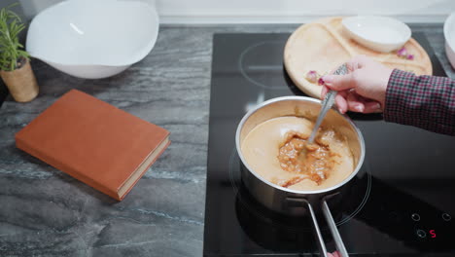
Can you tell me whether the wooden cutting board located at (336, 52) or the tan leather book located at (93, 142) is closer to the camera? the tan leather book
farther from camera: the white ceramic bowl located at (377, 32) than the stirring utensil in pot located at (324, 110)? Yes or no? yes
camera to the surface at (413, 199) distance pls 817 mm
distance camera the surface at (396, 89) 795 mm
Is the camera more than 350 mm away from the surface at (76, 115)? Yes or no? yes
Distance of the surface at (75, 128) from the lens? 855 mm
Judging from the image, how far is the tan leather book located at (93, 142) from the white ceramic bowl located at (377, 32)? 523 mm
